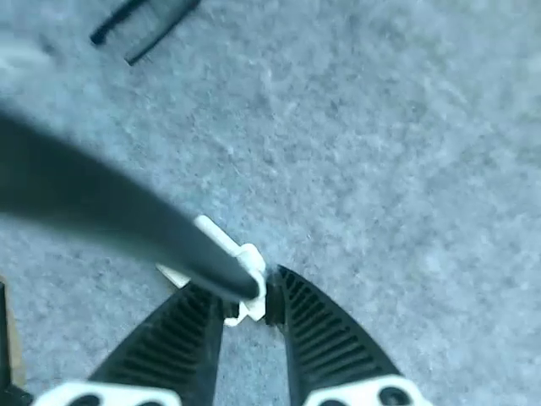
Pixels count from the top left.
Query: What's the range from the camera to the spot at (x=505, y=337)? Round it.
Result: Somewhere near 20 cm.
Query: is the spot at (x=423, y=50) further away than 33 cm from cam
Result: No.
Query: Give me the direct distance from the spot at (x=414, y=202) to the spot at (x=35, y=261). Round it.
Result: Somewhere around 19 cm.
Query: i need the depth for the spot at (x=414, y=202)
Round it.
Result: It's 19 cm away.
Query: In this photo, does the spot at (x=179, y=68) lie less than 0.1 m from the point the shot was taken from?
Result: No.
